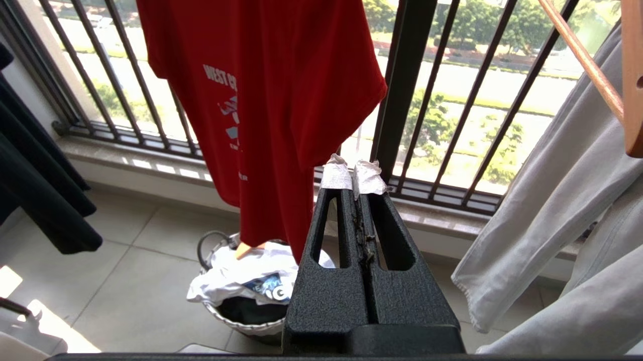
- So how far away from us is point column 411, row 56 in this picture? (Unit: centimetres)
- Approximately 87.0 cm.
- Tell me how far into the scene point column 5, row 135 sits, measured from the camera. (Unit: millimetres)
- About 734 mm.
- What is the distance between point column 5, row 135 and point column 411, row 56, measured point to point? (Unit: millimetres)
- 1007 mm or so.
